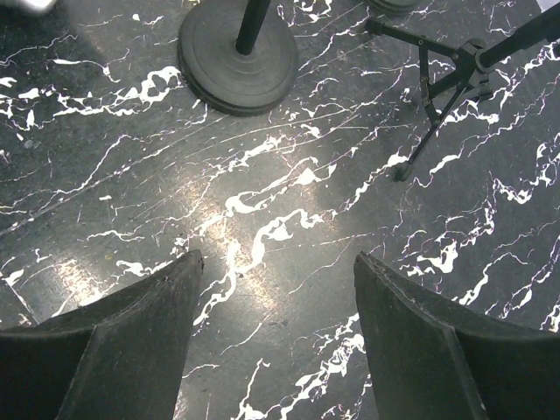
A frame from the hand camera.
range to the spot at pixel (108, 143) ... 286 millimeters.
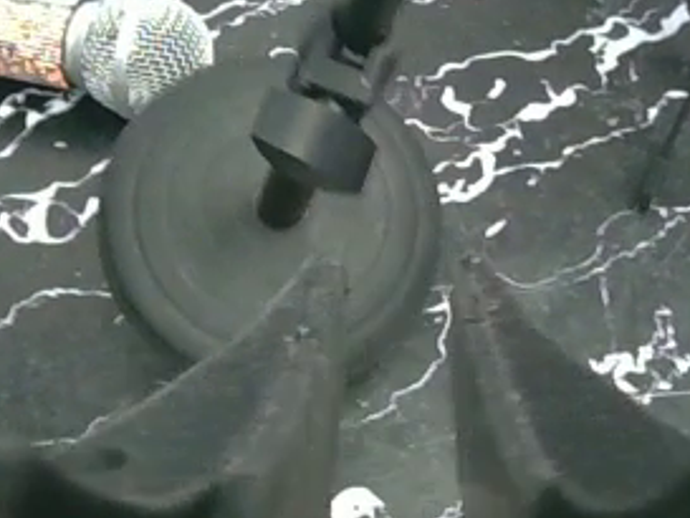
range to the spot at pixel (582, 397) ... 92 millimeters.
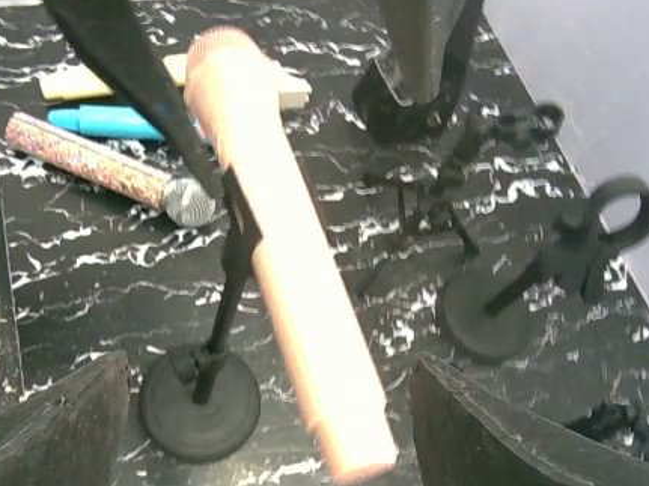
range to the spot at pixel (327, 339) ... 221 millimeters.
